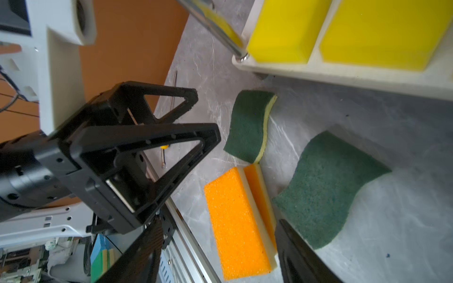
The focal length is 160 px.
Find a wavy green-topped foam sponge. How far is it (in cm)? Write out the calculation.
Pixel: (247, 137)
Edge pixels: (242, 159), (257, 90)
Size in pixels = sqrt((257 - 242)**2 + (159 - 90)**2) = 71 px
Actual size ~ 11.0 cm
Distance from the camera = focal length * actual size / size in pixels = 160 * 11.0 / 71 = 24.8 cm
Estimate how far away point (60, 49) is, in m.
0.099
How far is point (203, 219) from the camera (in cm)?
32.7
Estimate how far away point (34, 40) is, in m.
0.089
